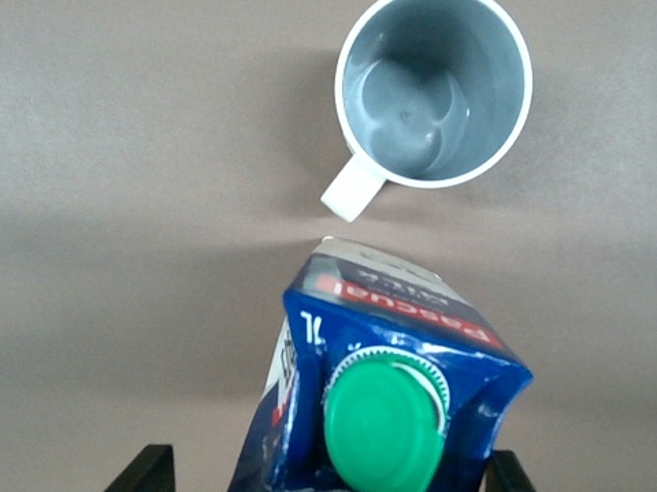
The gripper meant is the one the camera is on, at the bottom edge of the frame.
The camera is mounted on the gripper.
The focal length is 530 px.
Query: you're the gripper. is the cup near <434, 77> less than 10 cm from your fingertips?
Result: no
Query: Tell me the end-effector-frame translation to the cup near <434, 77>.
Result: right 5.0 cm, then up 16.5 cm, then forward 15.5 cm
